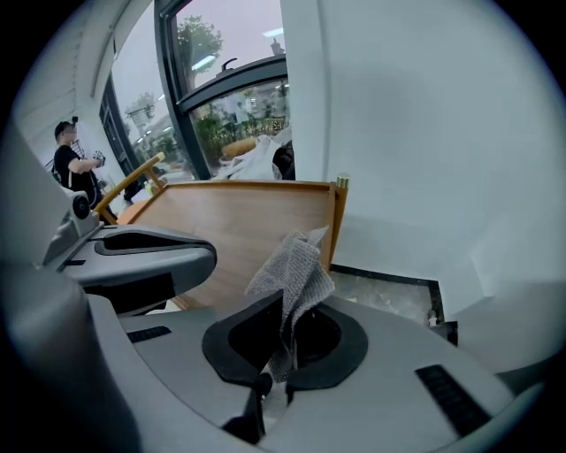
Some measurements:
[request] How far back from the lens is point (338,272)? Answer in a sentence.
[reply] The z-distance from the camera to point (338,272) is 0.791 metres.
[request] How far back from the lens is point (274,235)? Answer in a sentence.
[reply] The z-distance from the camera to point (274,235) is 0.205 metres.
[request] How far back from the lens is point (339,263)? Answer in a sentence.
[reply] The z-distance from the camera to point (339,263) is 0.729 metres.
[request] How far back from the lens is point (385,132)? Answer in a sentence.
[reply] The z-distance from the camera to point (385,132) is 0.277 metres.
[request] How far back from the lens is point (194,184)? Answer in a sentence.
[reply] The z-distance from the camera to point (194,184) is 0.376 metres.
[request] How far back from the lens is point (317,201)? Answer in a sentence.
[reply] The z-distance from the camera to point (317,201) is 0.247 metres.
